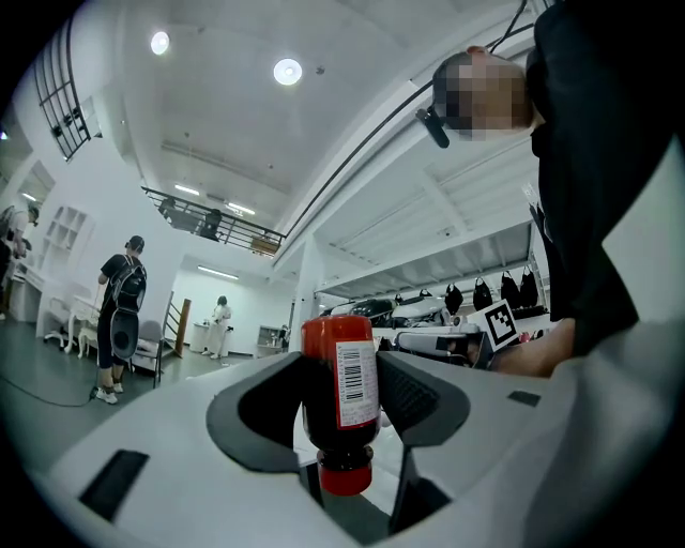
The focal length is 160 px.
how far the surface at (412, 287) from the surface at (231, 164)
6.51 m

distance camera the surface at (271, 267)
4.28 m

distance the surface at (440, 192) and the surface at (271, 267)
4.18 m

I'd like the distance from the camera to the surface at (231, 164).
4.27 m

Camera distance of the surface at (412, 287)?
1.46 m

